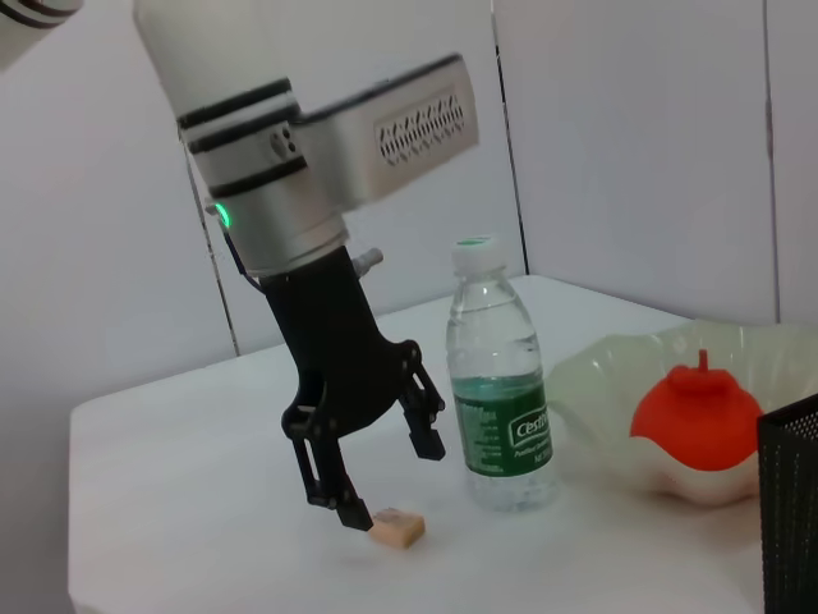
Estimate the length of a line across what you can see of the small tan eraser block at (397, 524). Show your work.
Real span ≈ 2.6 cm
Opposite edges: (393, 548), (401, 510)
Span in pixels = sqrt((401 - 393)^2 + (548 - 510)^2) = 39 px
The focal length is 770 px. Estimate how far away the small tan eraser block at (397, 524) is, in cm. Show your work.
Depth = focal length * real span / span in pixels = 770 * 2.6 / 39 = 51.3 cm
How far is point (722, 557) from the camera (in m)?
0.432
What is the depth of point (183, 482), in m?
0.629
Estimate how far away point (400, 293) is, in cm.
100.6
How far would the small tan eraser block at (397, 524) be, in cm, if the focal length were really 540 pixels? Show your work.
Depth = focal length * real span / span in pixels = 540 * 2.6 / 39 = 36.0 cm
